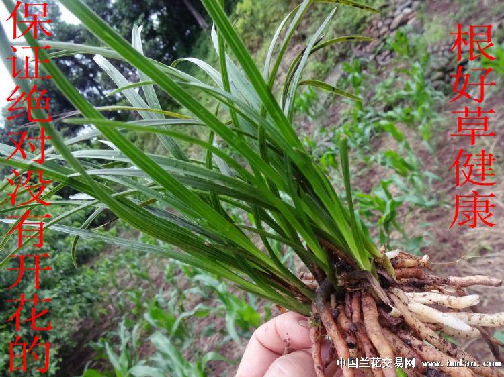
Find the true width of the white root at pixel x=445, y=299. Measure in millimetres. No need to be exact.
Answer: 6
